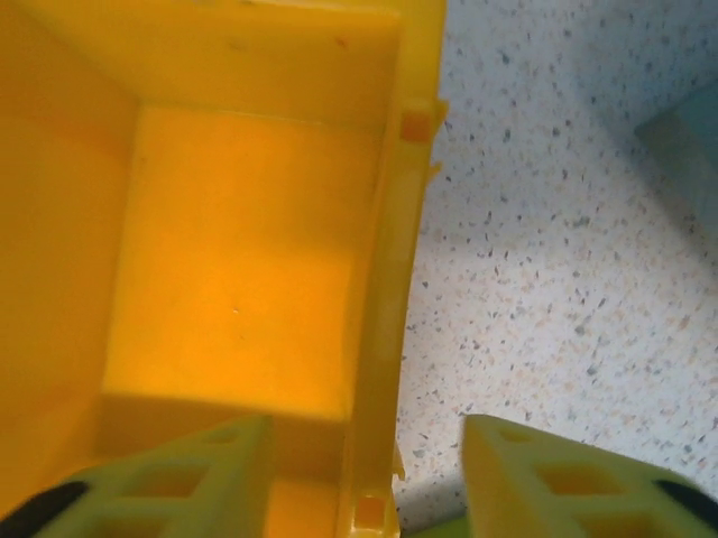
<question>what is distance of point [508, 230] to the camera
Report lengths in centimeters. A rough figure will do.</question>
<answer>About 18 centimeters.</answer>
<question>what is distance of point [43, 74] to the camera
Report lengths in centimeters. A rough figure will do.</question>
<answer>About 13 centimeters.</answer>
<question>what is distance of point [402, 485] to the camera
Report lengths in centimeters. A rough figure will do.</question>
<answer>About 18 centimeters.</answer>
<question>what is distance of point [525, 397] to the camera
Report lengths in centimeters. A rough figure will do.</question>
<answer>About 18 centimeters.</answer>
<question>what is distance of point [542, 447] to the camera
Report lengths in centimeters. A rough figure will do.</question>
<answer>About 7 centimeters.</answer>
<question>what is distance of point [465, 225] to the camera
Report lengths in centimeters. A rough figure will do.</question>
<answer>About 18 centimeters.</answer>
